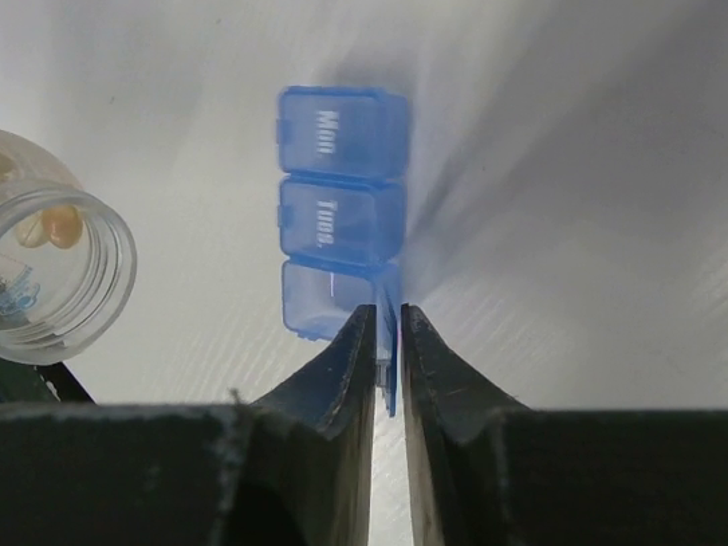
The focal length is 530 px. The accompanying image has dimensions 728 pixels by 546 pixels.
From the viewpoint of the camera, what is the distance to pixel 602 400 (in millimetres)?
160

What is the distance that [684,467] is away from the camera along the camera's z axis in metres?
0.031

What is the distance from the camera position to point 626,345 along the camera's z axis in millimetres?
153

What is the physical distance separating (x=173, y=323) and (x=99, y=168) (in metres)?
0.087

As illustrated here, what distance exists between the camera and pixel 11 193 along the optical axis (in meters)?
0.104

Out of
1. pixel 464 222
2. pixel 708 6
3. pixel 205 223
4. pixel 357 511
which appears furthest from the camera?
pixel 205 223

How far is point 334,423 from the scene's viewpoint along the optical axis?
0.236 ft

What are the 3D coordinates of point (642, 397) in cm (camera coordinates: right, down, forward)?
(8.4, 3.8, 15.4)

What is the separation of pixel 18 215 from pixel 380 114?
95mm

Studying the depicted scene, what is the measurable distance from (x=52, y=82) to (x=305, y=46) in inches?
6.36

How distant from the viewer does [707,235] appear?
135 millimetres

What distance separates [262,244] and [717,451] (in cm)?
20.1

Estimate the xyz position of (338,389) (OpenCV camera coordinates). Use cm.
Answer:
(-0.4, 1.9, 8.8)

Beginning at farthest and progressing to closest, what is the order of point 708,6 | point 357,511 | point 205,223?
point 205,223, point 708,6, point 357,511

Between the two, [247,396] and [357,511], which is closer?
[357,511]

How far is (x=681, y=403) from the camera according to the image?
14.8 centimetres

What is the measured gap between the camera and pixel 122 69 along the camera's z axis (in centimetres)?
24.1

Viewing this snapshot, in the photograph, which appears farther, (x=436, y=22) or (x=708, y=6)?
(x=436, y=22)

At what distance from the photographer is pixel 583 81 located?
14.2 cm

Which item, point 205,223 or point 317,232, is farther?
point 205,223

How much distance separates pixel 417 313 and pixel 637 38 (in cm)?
9.4

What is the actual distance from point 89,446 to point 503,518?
2.8 centimetres

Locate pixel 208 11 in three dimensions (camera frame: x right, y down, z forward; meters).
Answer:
(-0.062, -0.104, 0.207)
